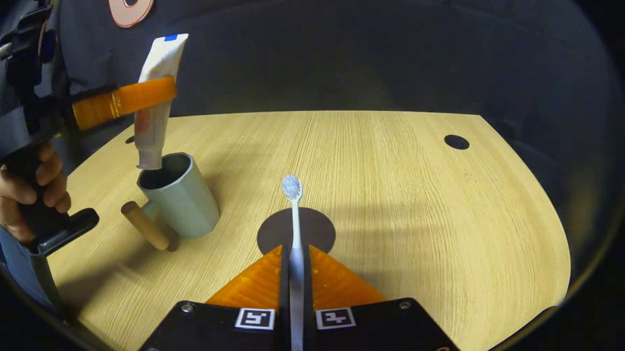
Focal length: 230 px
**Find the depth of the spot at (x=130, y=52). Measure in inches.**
15

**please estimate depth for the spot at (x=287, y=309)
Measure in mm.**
79

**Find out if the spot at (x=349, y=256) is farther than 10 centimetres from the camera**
yes

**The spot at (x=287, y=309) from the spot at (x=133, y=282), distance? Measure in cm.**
25

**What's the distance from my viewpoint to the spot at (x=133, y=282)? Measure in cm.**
18

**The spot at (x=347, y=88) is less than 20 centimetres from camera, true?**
no

